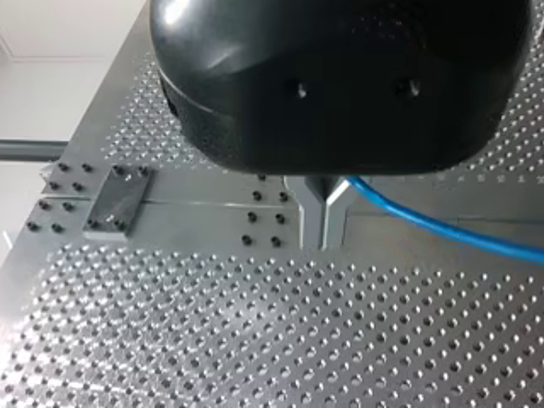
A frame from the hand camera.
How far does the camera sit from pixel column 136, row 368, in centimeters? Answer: 45.5
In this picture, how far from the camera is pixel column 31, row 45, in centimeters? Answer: 195.0
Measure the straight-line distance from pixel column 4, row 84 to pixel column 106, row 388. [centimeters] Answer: 183.0
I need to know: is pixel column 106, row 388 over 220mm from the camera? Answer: Yes
